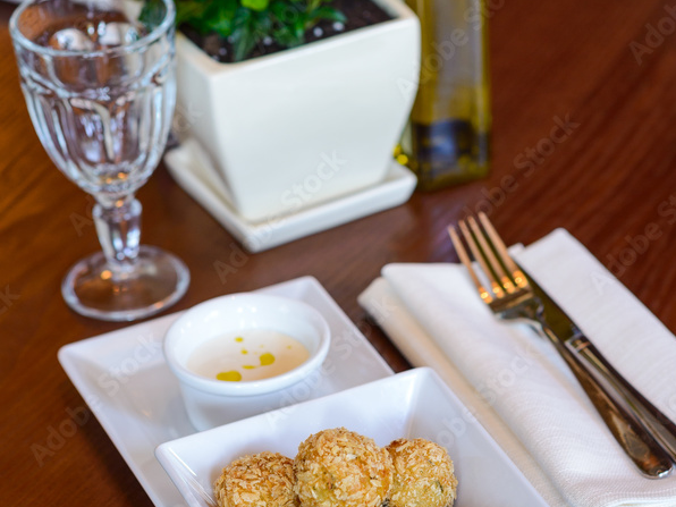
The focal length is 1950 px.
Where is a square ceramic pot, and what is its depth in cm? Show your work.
Location: (304, 112)
Endpoints: (204, 155), (420, 58)
Apparent size = √((420 − 204)² + (155 − 58)²) = 237 px
Actual size ≈ 11.3 cm
Distance from the camera = focal length × actual size ÷ apparent size = 1950 × 11.3 ÷ 237 = 93.0 cm
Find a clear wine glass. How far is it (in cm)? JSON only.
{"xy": [106, 126], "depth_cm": 88.6}
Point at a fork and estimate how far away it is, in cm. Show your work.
Location: (531, 310)
Endpoints: (451, 226), (665, 475)
Apparent size = √((665 − 451)² + (475 − 226)²) = 328 px
Actual size ≈ 14.9 cm
Distance from the camera = focal length × actual size ÷ apparent size = 1950 × 14.9 ÷ 328 = 88.6 cm
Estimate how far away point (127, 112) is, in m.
0.887
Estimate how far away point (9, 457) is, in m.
0.836
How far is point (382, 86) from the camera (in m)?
0.936
